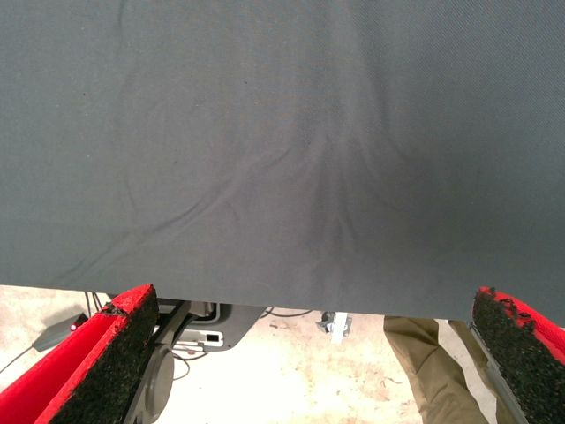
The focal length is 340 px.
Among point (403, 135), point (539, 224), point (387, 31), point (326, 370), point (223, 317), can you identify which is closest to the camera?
point (387, 31)

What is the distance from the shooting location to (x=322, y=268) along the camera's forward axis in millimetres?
285

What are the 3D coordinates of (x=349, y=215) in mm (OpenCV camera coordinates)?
(48, 7, 266)

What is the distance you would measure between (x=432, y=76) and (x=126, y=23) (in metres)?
0.203

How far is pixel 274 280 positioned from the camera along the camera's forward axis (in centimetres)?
29.1

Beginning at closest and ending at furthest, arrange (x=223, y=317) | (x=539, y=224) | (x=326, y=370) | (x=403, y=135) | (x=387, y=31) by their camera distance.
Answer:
(x=387, y=31)
(x=403, y=135)
(x=539, y=224)
(x=223, y=317)
(x=326, y=370)

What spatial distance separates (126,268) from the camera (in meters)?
0.291

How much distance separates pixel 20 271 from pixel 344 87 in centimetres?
31.4

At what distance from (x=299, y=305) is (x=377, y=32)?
22.1 centimetres

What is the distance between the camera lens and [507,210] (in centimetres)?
25.8

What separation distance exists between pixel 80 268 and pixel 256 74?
0.732 feet

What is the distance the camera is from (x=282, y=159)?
0.250m

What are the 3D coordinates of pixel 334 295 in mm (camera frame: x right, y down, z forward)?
(40, 77, 295)

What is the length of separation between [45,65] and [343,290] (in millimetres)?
278

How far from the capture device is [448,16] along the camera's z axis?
0.210m

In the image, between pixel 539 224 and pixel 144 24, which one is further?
pixel 539 224

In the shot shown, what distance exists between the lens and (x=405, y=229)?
0.268m

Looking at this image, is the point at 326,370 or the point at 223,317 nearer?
the point at 223,317

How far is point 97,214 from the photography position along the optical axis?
0.271 m

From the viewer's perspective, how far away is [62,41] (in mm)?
222

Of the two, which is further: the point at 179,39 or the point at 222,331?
the point at 222,331

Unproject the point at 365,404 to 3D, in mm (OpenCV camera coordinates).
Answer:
(358, 902, 1540)

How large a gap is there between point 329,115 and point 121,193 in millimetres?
170
